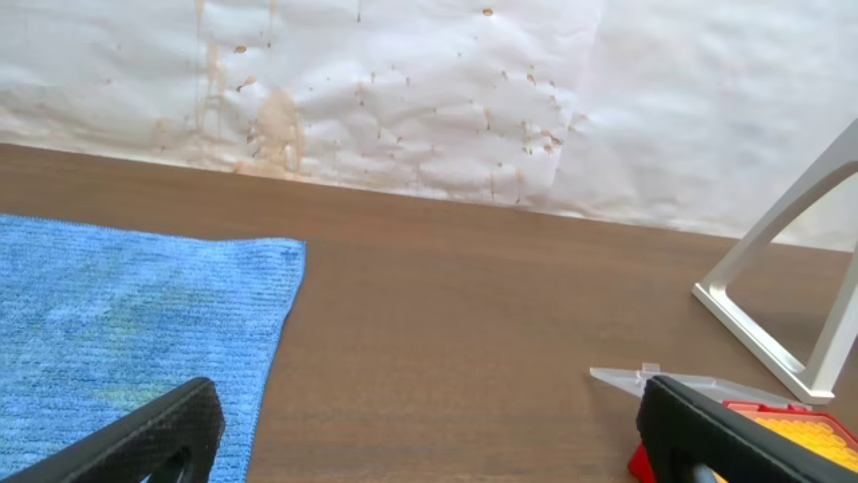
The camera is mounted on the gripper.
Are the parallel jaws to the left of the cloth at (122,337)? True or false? false
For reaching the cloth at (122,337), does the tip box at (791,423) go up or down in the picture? up
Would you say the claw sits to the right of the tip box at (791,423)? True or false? false
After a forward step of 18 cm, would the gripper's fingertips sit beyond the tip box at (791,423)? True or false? true
